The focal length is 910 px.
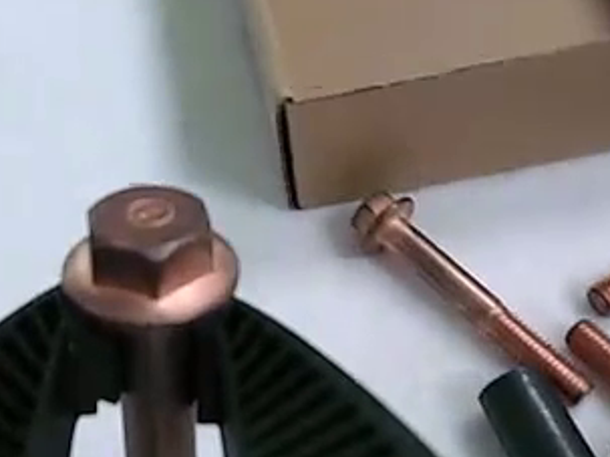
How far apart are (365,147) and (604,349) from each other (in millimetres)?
82

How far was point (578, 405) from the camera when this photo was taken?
0.250 meters

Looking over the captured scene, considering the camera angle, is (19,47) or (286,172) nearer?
(286,172)

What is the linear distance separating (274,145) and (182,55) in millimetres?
56

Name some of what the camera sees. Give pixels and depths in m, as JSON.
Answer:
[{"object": "bolt", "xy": [149, 258], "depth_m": 0.116}]

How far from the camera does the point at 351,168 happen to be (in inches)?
10.75

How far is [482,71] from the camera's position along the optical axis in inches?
9.77

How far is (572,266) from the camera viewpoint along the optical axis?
0.890 ft

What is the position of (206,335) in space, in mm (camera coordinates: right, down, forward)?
(-13, 14, 123)

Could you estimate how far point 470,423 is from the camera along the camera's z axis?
0.816 ft

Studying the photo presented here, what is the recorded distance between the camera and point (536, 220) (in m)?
0.280

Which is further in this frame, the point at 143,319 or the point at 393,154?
the point at 393,154

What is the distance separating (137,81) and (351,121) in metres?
0.101

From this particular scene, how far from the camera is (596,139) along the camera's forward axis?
28.4 centimetres

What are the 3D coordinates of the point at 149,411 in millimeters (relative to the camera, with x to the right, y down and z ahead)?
(-22, 26, 130)

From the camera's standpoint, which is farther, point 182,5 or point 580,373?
point 182,5

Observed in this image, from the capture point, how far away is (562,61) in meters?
0.250

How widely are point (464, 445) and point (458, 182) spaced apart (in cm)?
8.2
